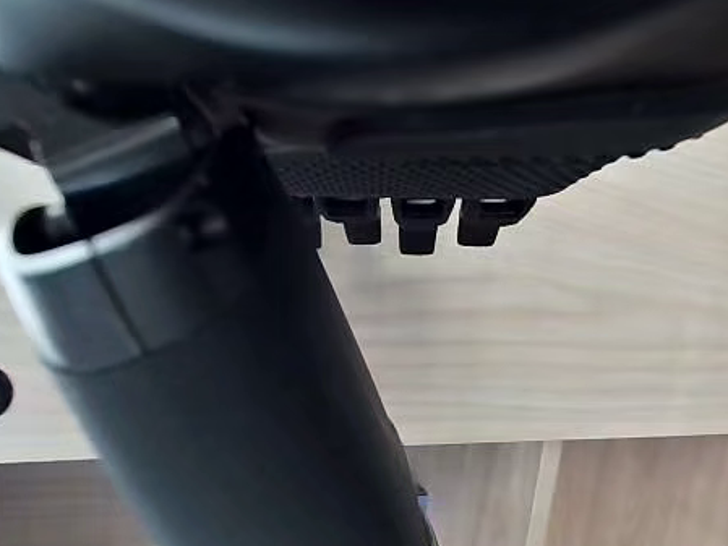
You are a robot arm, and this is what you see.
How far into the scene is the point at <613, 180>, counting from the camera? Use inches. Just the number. 11.1
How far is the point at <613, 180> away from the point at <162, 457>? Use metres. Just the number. 0.290
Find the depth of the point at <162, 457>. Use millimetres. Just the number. 58
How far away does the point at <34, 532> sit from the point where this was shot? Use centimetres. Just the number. 41.8
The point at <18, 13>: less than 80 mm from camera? Yes.
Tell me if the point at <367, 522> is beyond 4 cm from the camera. Yes.
